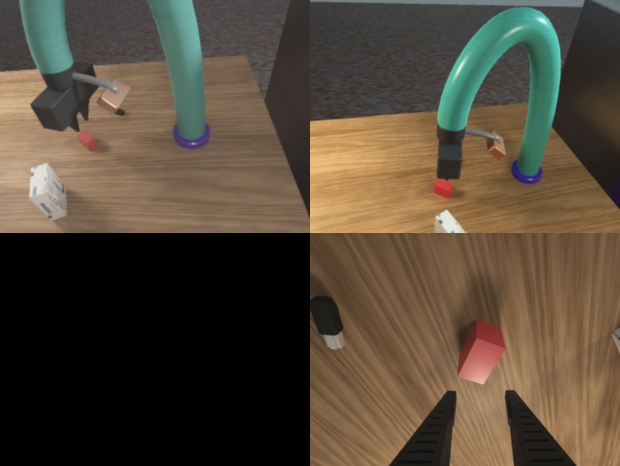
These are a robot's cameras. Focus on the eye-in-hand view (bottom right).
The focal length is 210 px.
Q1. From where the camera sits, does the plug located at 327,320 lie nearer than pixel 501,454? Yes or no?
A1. Yes.

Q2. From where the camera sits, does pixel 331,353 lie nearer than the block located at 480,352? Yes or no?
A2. No.

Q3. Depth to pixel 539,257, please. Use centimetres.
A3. 15 centimetres, roughly.

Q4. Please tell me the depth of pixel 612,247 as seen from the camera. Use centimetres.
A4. It's roughly 15 centimetres from the lens.

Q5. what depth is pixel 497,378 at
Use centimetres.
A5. Approximately 22 centimetres.

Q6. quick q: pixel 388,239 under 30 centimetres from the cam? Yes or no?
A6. Yes.

